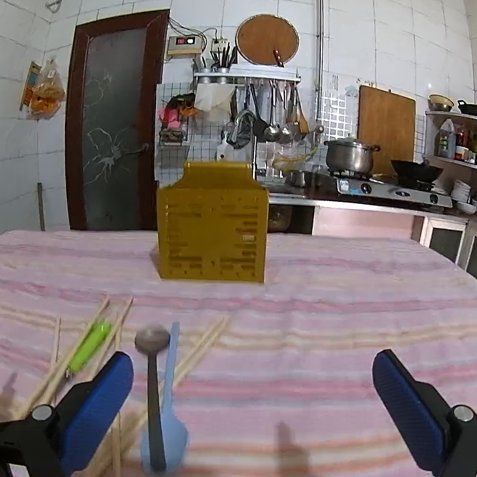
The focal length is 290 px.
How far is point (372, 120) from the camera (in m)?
1.532
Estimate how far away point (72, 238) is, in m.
0.536
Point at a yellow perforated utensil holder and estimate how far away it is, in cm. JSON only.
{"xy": [214, 211], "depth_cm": 38.0}
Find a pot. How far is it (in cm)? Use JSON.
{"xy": [345, 156], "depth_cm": 126.6}
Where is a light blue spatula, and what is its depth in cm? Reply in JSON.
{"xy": [175, 430], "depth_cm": 17.8}
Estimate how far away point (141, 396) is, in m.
0.204
